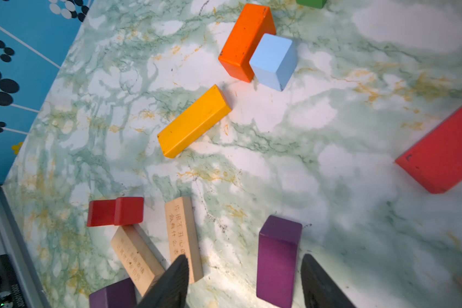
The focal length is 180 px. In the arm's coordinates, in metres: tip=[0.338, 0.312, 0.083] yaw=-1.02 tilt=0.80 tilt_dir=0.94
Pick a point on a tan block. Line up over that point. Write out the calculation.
Tan block: at (181, 227)
Going straight down, the gripper lands at: (265, 247)
Error right in the image ≈ -0.086 m
Error up in the image ≈ 0.012 m
Image right, in the arm's axes = (cos(yaw), sin(yaw)) = (cos(-1.02), sin(-1.02)) = (0.523, -0.852)
Image up, in the arm's axes = (-sin(yaw), cos(yaw)) = (0.852, 0.523)
Move = error right × image right + error up × image up = -0.086 × (0.523, -0.852) + 0.012 × (0.852, 0.523) = (-0.035, 0.080) m
New position = tip + move = (0.338, 0.312) + (-0.035, 0.080) = (0.303, 0.392) m
Length of the move = √((-0.035)² + 0.080²) = 0.087 m
Lined up before moving (within 0.02 m)? 0.087 ≥ 0.02, so no
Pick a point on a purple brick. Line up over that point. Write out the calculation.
Purple brick: at (279, 237)
Going straight down, the gripper lands at: (265, 247)
Error right in the image ≈ 0.011 m
Error up in the image ≈ 0.008 m
Image right, in the arm's axes = (cos(yaw), sin(yaw)) = (cos(-1.02), sin(-1.02)) = (0.523, -0.852)
Image up, in the arm's axes = (-sin(yaw), cos(yaw)) = (0.852, 0.523)
Move = error right × image right + error up × image up = 0.011 × (0.523, -0.852) + 0.008 × (0.852, 0.523) = (0.013, -0.005) m
New position = tip + move = (0.338, 0.312) + (0.013, -0.005) = (0.351, 0.307) m
Length of the move = √(0.013² + (-0.005)²) = 0.014 m
Lined up before moving (within 0.02 m)? 0.014 < 0.02, so yes
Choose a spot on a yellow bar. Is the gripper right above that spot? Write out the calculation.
Yellow bar: at (210, 108)
Going straight down, the gripper lands at: (265, 247)
Error right in the image ≈ -0.054 m
Error up in the image ≈ 0.122 m
Image right, in the arm's axes = (cos(yaw), sin(yaw)) = (cos(-1.02), sin(-1.02)) = (0.523, -0.852)
Image up, in the arm's axes = (-sin(yaw), cos(yaw)) = (0.852, 0.523)
Move = error right × image right + error up × image up = -0.054 × (0.523, -0.852) + 0.122 × (0.852, 0.523) = (0.076, 0.110) m
New position = tip + move = (0.338, 0.312) + (0.076, 0.110) = (0.414, 0.422) m
Length of the move = √(0.076² + 0.110²) = 0.134 m
Lined up (within 0.02 m)? 0.134 ≥ 0.02, so no
